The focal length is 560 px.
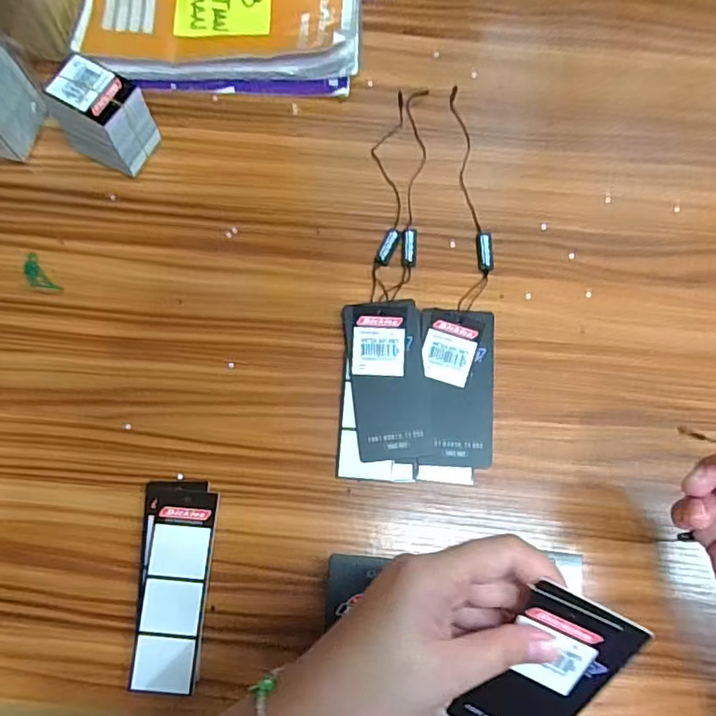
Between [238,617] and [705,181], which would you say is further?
[705,181]

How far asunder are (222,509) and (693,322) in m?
0.343

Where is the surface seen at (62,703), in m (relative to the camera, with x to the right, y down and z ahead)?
(-0.181, 0.211, 0.305)

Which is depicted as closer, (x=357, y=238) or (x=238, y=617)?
(x=238, y=617)

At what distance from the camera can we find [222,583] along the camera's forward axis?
32.8cm

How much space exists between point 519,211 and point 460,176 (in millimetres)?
50

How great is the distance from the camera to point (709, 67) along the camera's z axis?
1.539 ft

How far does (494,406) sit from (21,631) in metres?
0.336

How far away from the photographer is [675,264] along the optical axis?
40.9 centimetres

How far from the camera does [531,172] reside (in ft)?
1.444

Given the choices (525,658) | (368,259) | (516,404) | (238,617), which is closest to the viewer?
(525,658)

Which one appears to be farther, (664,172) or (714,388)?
(664,172)

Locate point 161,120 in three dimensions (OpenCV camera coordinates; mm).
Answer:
(-146, -168, 462)

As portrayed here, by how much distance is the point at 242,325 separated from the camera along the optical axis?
398 millimetres

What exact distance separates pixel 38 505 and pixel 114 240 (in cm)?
19.4

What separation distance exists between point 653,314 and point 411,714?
0.317 meters

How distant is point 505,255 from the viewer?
1.350 feet

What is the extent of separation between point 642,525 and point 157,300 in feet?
1.173

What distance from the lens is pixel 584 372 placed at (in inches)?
14.94

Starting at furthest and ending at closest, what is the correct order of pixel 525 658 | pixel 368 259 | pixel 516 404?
pixel 368 259 → pixel 516 404 → pixel 525 658

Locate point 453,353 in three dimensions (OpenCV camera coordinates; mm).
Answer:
(64, 1, 382)

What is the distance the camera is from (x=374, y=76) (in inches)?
18.65

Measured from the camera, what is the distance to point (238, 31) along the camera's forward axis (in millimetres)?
475
